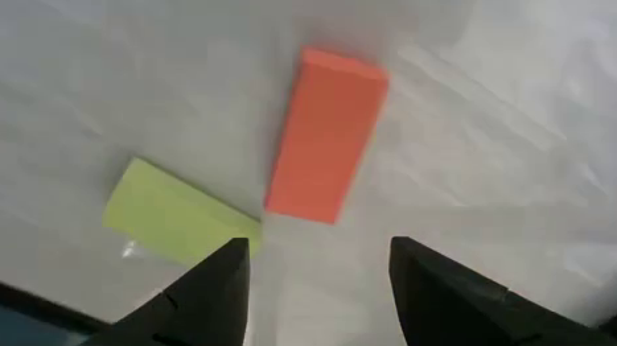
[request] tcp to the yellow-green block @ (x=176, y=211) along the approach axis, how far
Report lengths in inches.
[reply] 2.6 inches.
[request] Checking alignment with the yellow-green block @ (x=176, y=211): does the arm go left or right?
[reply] Left.
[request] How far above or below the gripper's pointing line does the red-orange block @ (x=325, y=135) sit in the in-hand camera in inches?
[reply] Up 0.8 inches.
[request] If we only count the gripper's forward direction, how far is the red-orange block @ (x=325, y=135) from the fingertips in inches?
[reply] 2.1 inches.
